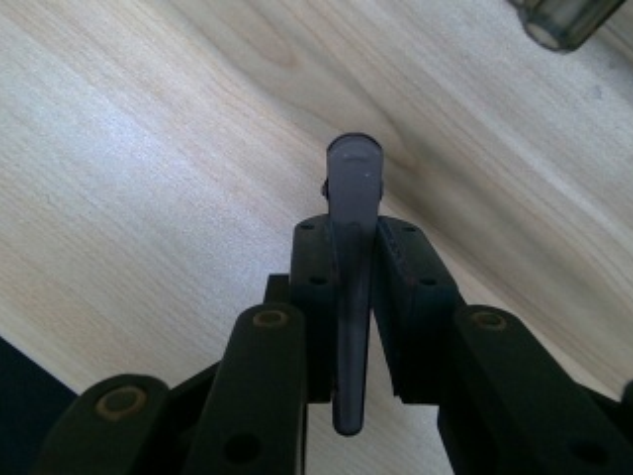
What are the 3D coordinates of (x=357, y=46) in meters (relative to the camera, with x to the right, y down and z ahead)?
(0.012, -0.056, 0.125)

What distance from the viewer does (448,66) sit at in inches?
4.87

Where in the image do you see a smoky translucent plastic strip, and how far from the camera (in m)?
[351, 198], 0.092 m

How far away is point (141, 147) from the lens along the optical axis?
136mm

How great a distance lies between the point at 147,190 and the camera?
0.452 feet

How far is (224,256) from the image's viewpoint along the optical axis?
13.9 cm

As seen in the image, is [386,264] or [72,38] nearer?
[386,264]

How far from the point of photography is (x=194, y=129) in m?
0.133

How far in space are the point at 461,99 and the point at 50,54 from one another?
4.98 inches

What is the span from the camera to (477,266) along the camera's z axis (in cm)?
13.3

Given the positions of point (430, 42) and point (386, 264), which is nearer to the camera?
point (386, 264)

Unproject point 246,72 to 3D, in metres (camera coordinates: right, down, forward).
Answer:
(-0.021, -0.050, 0.129)

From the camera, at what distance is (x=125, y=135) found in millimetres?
135

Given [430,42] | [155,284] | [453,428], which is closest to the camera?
[453,428]

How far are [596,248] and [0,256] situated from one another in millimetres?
193

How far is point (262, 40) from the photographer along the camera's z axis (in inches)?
5.00

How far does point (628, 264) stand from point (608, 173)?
2.9 centimetres

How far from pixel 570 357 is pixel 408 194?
2.89 inches
